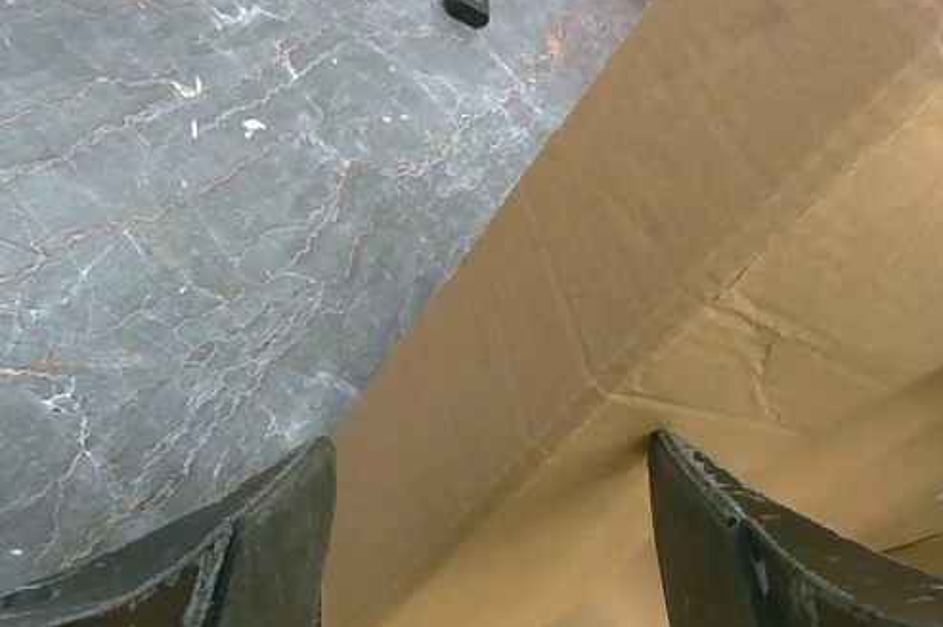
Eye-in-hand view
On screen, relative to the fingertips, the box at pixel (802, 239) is higher.
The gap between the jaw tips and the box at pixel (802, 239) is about 2.8 in.
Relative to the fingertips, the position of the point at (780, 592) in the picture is lower.
